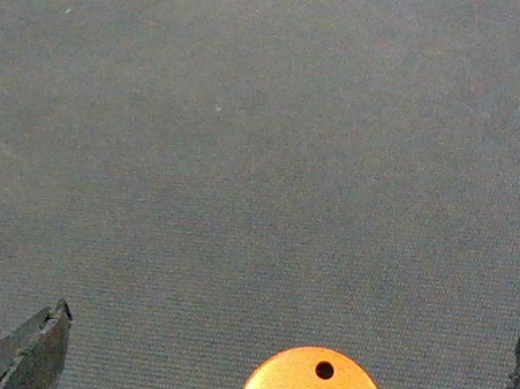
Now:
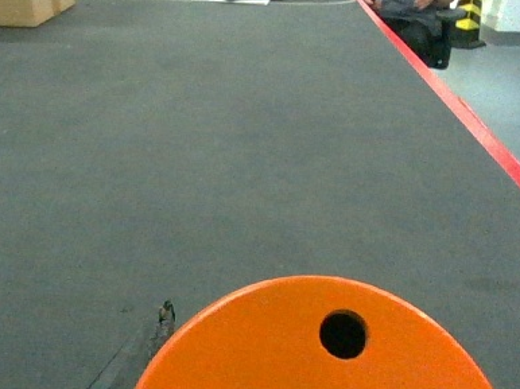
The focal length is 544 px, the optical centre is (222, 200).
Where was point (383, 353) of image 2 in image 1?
moved
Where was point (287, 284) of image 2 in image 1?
moved
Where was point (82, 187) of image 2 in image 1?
[196, 137]
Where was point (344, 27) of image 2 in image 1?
out of view
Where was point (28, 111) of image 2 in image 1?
out of view
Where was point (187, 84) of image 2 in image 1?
out of view
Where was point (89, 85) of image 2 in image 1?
out of view
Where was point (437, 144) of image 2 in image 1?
out of view
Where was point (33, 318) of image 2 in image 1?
out of view
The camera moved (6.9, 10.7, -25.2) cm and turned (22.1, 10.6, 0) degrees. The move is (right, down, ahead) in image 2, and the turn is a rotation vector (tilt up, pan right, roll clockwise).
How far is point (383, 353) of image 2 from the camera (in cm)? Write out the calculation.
In image 1: it moved, so can't triangulate
Estimated depth ≈ 6.5 cm
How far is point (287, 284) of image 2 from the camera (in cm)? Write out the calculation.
In image 1: it moved, so can't triangulate
Estimated depth ≈ 6.6 cm
